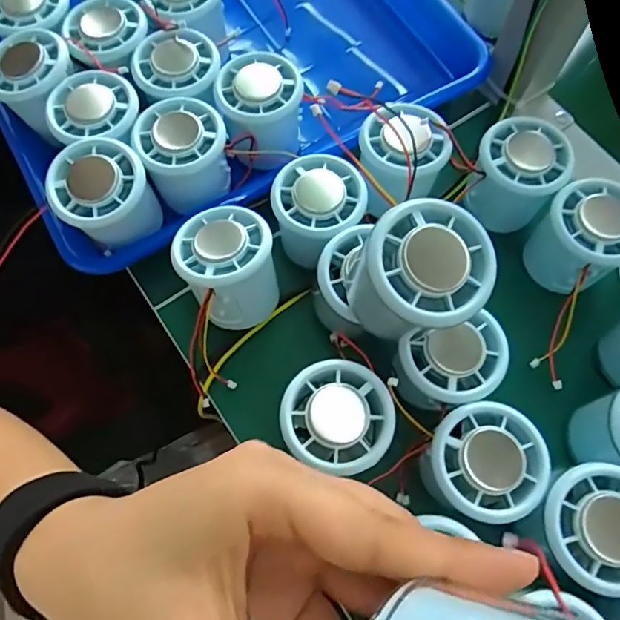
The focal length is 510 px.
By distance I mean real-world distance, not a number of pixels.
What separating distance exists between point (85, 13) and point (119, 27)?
0.037 metres

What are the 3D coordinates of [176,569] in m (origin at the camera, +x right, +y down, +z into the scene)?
(-0.037, 0.072, 0.142)

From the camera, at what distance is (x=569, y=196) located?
0.304 m

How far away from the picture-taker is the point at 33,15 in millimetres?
339

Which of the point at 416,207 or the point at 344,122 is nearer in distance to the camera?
the point at 416,207

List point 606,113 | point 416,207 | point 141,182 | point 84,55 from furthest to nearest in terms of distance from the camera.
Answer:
1. point 606,113
2. point 84,55
3. point 141,182
4. point 416,207

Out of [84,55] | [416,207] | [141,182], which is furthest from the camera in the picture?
[84,55]

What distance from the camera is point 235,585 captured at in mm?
142

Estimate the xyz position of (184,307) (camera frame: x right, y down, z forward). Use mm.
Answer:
(-85, -2, 345)

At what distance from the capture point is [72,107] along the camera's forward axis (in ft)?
1.023

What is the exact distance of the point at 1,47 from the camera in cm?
33.2

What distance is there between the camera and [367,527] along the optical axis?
0.141 m

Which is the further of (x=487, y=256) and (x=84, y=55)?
(x=84, y=55)

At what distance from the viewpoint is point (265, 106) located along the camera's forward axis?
0.322 metres

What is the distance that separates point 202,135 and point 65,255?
0.114m

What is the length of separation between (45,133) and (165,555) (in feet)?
1.043

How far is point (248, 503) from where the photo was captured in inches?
5.71

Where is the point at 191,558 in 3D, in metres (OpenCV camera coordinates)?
(-0.033, 0.070, 0.142)

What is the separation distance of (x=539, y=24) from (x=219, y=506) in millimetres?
337

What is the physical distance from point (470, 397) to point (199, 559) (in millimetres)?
167

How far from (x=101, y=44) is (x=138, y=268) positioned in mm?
149

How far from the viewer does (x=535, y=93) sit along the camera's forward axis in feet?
1.245

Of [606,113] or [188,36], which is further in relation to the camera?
[606,113]
